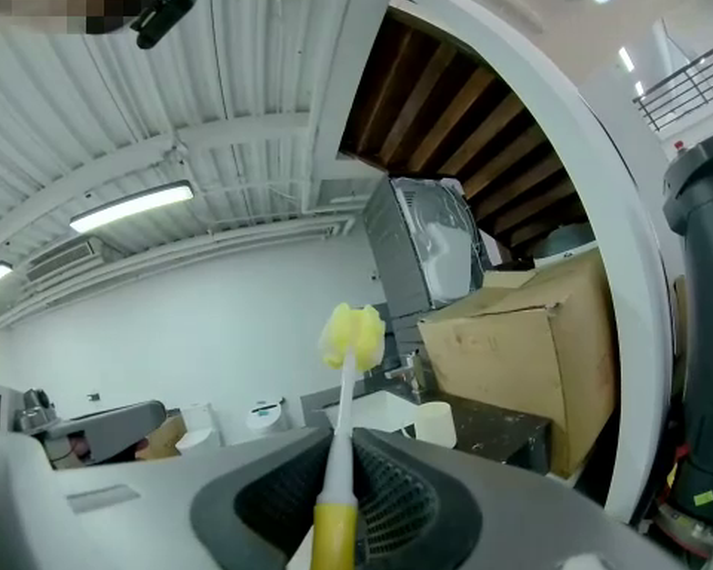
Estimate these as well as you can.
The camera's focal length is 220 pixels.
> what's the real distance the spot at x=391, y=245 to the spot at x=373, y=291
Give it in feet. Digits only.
5.9
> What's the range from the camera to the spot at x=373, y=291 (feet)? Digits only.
10.4
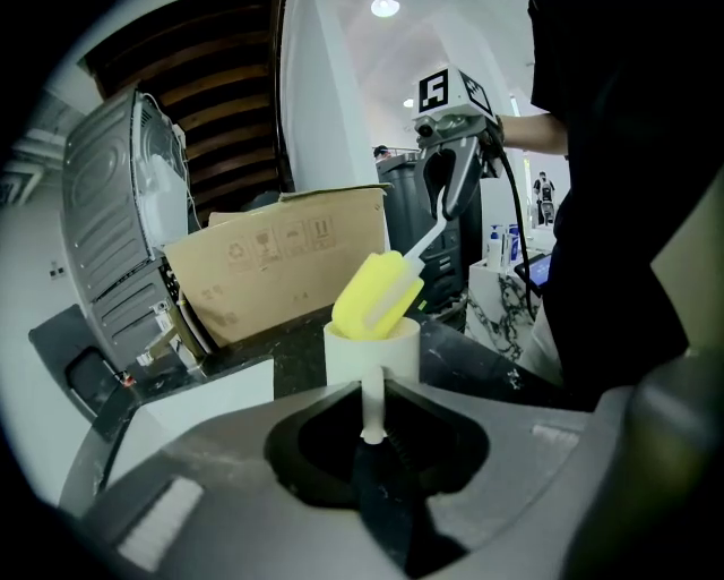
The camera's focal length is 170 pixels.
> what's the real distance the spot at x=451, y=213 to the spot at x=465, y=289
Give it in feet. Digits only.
3.8
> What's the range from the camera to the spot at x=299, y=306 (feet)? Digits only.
1.3
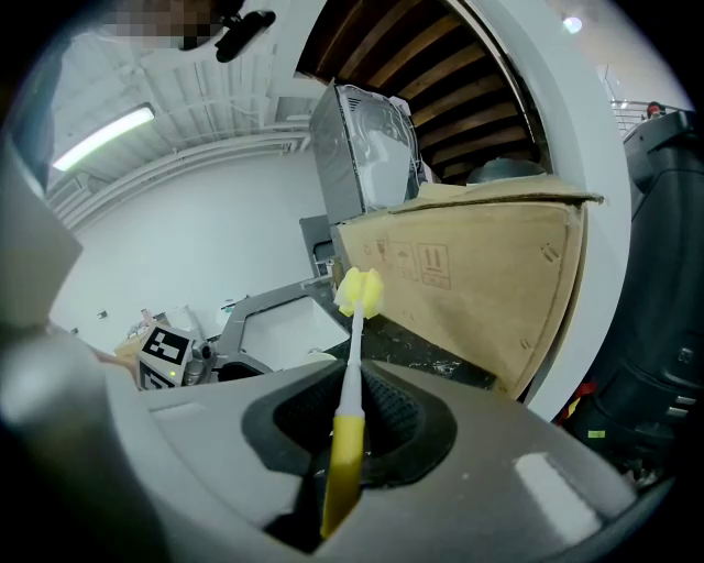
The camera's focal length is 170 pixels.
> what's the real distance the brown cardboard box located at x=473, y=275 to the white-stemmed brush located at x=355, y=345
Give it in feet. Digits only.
0.5
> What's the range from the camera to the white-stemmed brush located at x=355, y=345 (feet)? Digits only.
0.4
